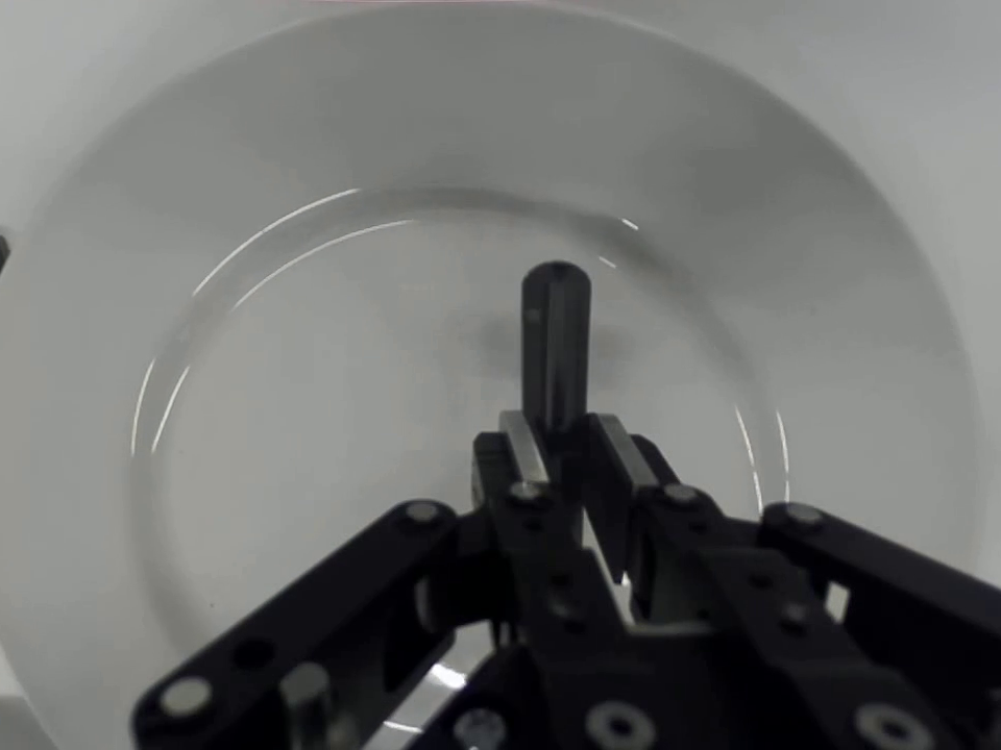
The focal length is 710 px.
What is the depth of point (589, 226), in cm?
18.6
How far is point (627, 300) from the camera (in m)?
0.19
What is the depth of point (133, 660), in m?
0.21
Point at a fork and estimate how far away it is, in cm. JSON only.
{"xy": [557, 328], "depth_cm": 16.4}
